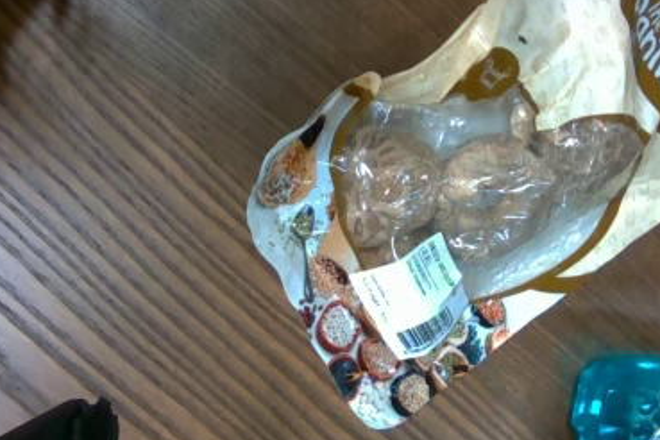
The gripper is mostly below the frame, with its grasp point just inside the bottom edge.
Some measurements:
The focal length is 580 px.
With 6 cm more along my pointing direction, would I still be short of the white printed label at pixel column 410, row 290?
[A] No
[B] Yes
B
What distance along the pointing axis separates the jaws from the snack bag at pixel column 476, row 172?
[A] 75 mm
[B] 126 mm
B
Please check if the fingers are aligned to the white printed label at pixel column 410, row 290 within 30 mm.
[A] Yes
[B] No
B
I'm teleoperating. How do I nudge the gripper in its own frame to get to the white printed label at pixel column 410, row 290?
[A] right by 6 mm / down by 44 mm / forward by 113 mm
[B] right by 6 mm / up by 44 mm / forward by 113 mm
A
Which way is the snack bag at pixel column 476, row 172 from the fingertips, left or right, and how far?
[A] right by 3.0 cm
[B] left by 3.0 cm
A
